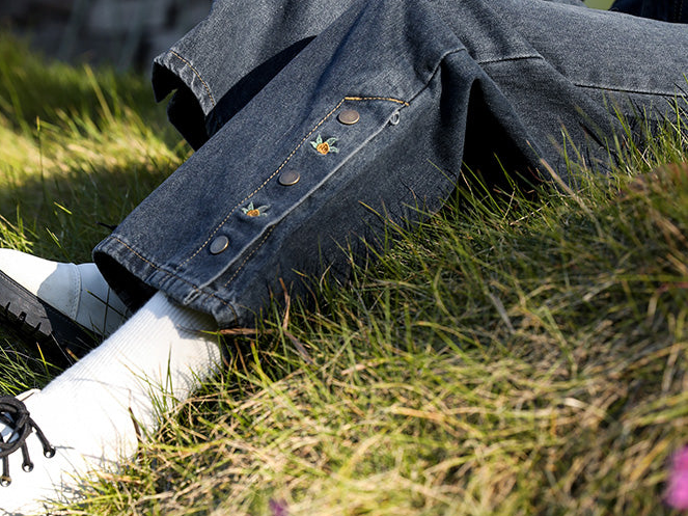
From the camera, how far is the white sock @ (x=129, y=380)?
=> 89.3 cm
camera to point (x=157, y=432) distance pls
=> 90.7 cm
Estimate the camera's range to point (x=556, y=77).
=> 94.6 cm
